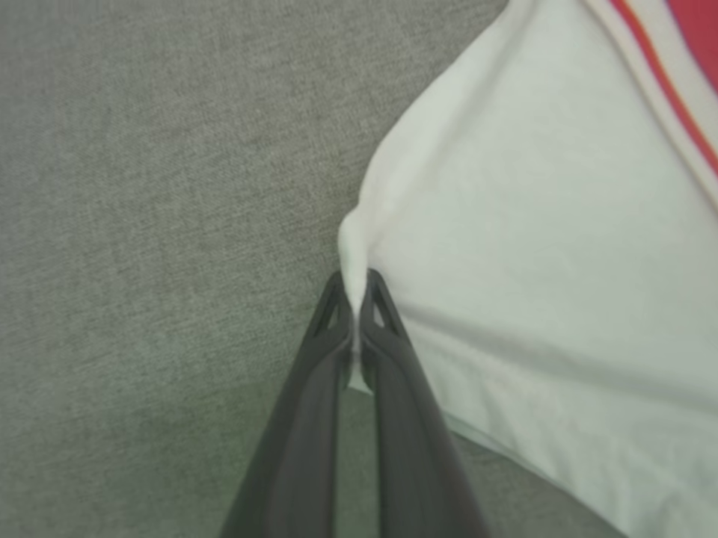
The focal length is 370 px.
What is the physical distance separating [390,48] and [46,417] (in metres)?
0.144

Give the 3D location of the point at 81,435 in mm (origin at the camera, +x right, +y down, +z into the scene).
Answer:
(-79, 47, 99)

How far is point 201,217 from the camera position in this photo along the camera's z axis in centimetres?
9.8

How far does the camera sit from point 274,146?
0.322 ft

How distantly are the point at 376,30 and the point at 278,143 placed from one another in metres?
0.042

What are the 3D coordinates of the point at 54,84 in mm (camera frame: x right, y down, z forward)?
(-96, -59, 106)

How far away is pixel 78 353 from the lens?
0.325ft

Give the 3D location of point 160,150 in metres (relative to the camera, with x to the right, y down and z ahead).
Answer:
(-0.057, -0.034, 0.101)

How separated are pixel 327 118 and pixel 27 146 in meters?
0.095

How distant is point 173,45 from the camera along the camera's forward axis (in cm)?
10.3

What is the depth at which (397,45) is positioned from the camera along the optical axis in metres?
0.098

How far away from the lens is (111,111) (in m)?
0.103

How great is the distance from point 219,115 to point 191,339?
63 mm

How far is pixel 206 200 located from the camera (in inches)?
3.88

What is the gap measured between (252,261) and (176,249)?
2.2 cm

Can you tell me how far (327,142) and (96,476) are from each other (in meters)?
0.114

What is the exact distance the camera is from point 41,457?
0.100 m

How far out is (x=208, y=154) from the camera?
0.099m
